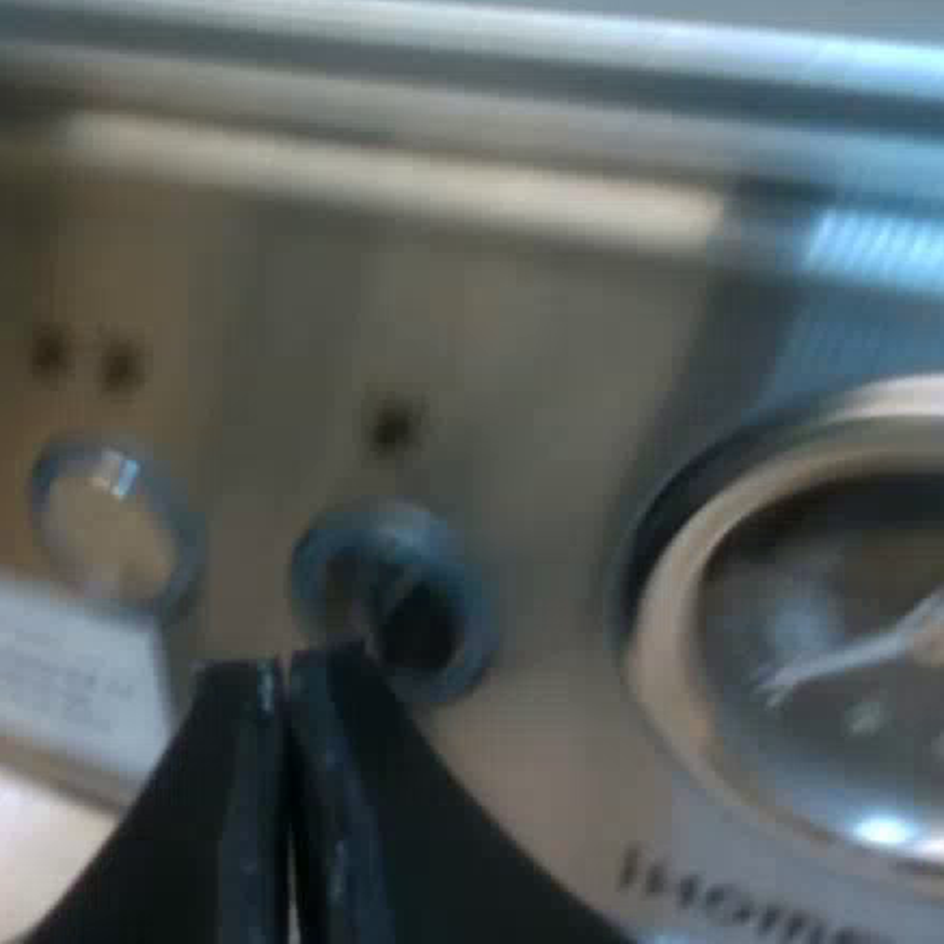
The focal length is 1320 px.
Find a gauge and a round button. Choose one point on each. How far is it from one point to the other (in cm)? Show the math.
Gauge: at (830, 642), depth ≈ 10.5 cm
Round button: at (398, 577), depth ≈ 11.8 cm
Gap across the image ≈ 3.3 cm
Depth gap = 11.8 - 10.5 = 1.3 cm
Straight-line distance = sqrt(gap across the image^2 + depth gap^2) = sqrt(3.3^2 + 1.3^2) = 3.5 cm
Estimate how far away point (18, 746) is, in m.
0.16
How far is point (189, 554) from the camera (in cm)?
12.9
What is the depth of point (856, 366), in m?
0.09
